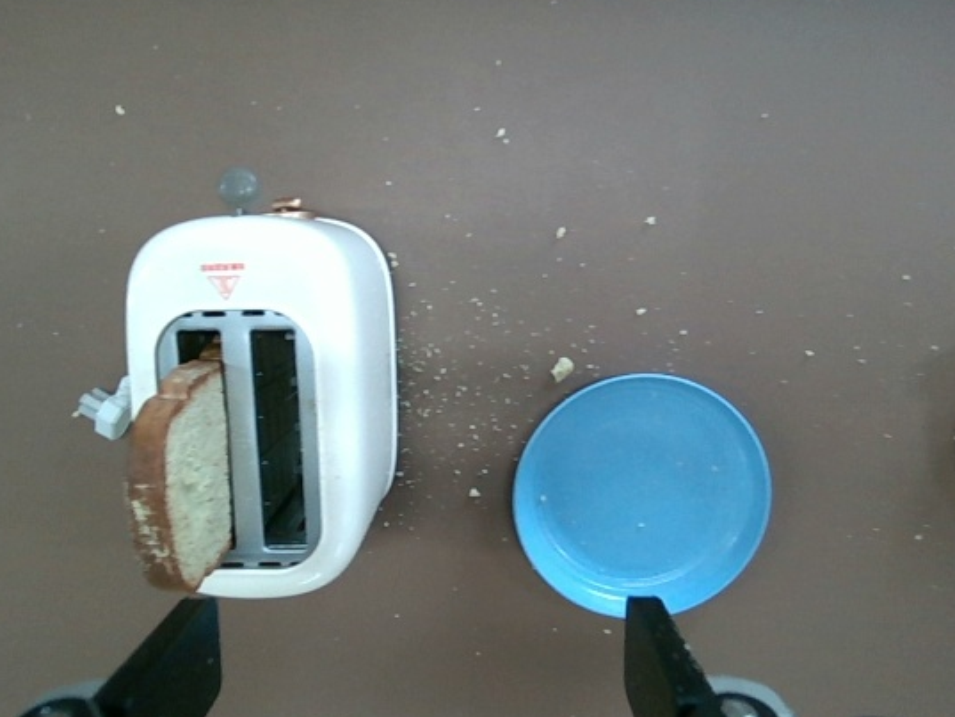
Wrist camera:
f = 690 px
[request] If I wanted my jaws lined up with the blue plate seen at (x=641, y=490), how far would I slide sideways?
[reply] Right 14.7cm.
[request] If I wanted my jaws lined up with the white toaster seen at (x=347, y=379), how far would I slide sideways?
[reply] Left 5.7cm.
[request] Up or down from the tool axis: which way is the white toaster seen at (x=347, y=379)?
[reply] Up.
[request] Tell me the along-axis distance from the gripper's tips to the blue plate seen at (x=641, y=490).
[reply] About 37.8cm.
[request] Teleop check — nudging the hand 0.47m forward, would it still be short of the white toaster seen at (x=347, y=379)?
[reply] No.
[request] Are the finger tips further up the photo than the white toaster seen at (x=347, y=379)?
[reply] No.
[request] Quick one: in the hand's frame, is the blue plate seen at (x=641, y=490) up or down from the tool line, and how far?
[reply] Down 8.2cm.
